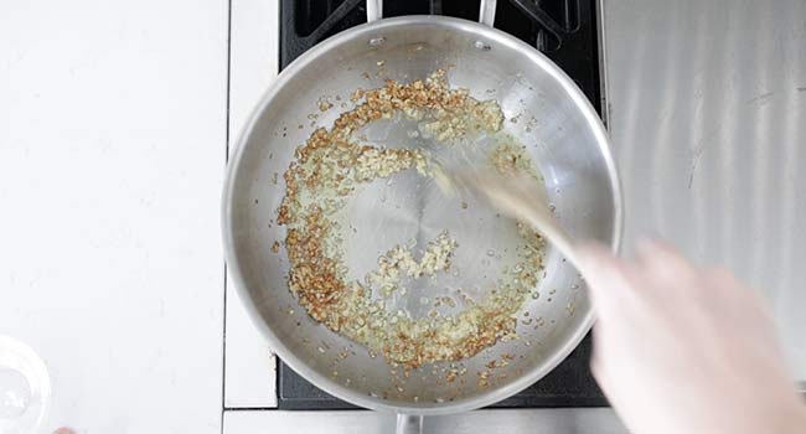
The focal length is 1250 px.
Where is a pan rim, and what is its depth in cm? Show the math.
Location: (265, 327)
Opposite edges: (347, 398), (485, 26)
Apparent size = √((485 - 347)² + (398 - 26)²) = 397 px
Physical size ≈ 30.3 cm
Depth = focal length · physical size / apparent size = 1250 · 30.3 / 397 = 95.4 cm
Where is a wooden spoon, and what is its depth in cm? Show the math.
Location: (515, 202)
Opposite edges: (440, 170), (574, 243)
Apparent size = √((574 - 440)² + (243 - 170)²) = 153 px
Physical size ≈ 12.5 cm
Depth = focal length · physical size / apparent size = 1250 · 12.5 / 153 = 102.1 cm
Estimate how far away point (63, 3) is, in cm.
107.5
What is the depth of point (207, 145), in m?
1.058
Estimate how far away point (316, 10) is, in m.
1.067
